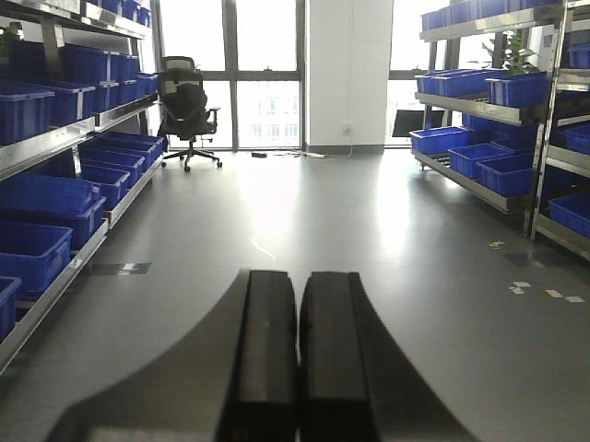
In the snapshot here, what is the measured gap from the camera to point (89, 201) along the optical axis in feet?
6.674

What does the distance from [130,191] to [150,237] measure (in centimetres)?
32.0

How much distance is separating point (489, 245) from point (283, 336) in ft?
9.233

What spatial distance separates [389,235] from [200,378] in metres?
2.795

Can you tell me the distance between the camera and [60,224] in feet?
6.340

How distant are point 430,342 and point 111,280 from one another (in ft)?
4.805

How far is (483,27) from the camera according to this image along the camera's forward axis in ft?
9.360

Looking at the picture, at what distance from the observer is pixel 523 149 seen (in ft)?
10.961

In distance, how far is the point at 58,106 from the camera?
1873 mm

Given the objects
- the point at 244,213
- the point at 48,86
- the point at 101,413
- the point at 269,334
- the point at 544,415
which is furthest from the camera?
the point at 244,213

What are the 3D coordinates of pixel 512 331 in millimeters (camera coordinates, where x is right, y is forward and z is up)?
(877, 1800, -512)

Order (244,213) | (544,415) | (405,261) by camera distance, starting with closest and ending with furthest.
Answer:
(544,415) → (405,261) → (244,213)

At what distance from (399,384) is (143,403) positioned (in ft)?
0.131

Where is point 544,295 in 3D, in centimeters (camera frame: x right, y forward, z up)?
(116.0, 208.2, -42.9)

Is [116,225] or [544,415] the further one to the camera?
[116,225]

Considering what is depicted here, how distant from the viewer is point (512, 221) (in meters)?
3.037

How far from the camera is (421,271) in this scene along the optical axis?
2.308 m

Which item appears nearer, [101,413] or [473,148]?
[101,413]

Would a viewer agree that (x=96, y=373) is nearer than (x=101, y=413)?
No

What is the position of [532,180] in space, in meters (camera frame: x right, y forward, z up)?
(1.476, 2.777, 0.117)

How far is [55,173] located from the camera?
240.3 centimetres

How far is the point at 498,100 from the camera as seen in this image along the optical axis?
112.49 inches

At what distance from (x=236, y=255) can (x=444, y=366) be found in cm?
123.3
